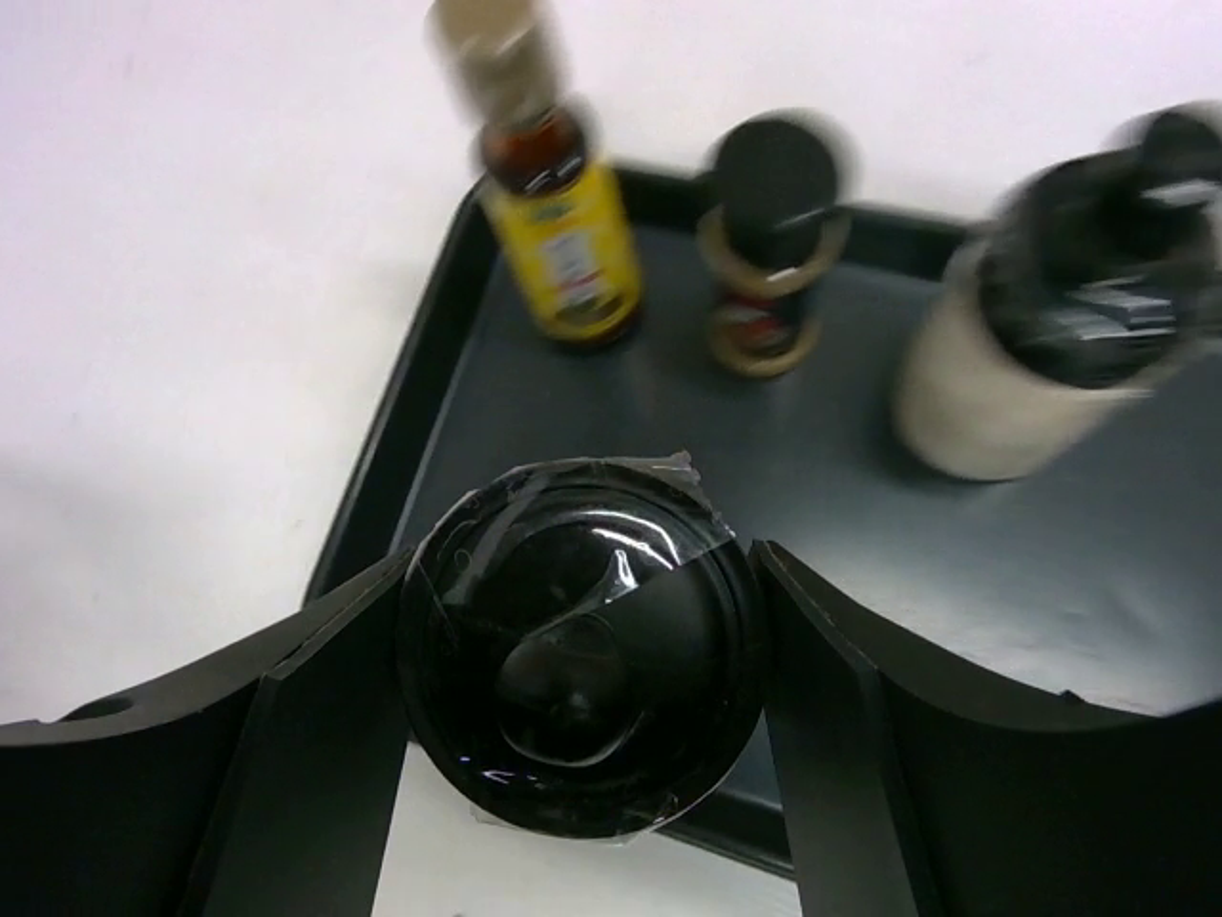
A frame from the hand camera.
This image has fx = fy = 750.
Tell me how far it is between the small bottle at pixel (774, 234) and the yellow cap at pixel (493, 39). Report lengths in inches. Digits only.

3.4

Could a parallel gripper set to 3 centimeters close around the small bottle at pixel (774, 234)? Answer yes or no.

no

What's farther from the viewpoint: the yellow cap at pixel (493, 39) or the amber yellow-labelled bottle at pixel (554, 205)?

amber yellow-labelled bottle

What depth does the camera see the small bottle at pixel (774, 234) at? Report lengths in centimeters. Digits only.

20.6

